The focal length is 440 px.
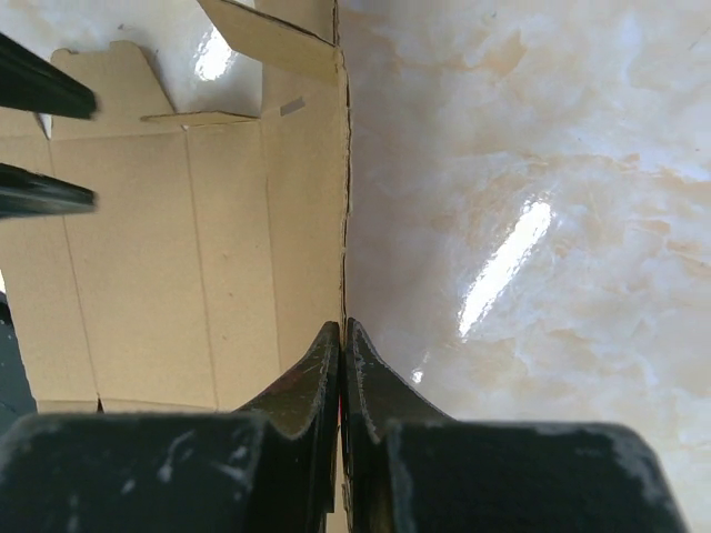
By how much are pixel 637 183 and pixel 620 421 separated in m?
0.13

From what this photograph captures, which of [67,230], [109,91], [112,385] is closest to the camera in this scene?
[109,91]

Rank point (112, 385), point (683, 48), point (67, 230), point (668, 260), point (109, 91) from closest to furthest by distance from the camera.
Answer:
point (683, 48)
point (668, 260)
point (109, 91)
point (67, 230)
point (112, 385)

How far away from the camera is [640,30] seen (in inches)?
7.54

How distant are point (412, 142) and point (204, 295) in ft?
0.49

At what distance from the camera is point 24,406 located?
0.30 m

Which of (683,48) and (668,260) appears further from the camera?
(668,260)

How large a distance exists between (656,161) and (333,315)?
178 millimetres

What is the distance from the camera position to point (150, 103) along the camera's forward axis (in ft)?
0.78

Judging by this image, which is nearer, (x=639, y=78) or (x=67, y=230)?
(x=639, y=78)

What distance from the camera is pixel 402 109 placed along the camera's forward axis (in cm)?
21.8

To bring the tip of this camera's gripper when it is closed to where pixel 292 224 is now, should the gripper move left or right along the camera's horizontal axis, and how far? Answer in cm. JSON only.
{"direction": "left", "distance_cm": 3.1}

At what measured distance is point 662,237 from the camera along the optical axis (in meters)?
0.21

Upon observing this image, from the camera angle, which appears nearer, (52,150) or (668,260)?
(668,260)

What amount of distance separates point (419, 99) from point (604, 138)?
0.09 m

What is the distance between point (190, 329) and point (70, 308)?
80mm

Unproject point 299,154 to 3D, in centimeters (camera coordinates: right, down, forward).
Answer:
(-2.9, -6.0, 22.6)

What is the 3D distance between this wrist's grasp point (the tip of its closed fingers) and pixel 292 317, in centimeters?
11.2

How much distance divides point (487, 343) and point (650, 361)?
86mm

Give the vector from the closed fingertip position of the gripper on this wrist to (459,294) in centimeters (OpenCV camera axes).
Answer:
(6.1, -0.7, 9.1)

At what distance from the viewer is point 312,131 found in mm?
217

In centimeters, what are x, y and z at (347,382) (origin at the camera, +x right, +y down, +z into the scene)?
(-0.2, 2.4, 9.4)

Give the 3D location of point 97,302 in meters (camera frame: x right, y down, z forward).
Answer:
(-0.163, 0.020, 0.272)

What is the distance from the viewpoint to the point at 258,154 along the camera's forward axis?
23.7cm

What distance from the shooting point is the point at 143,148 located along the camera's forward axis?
24.2 centimetres

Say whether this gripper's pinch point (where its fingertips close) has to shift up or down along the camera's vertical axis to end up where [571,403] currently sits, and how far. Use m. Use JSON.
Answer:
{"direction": "down", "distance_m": 0.056}

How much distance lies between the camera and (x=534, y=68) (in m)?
0.20
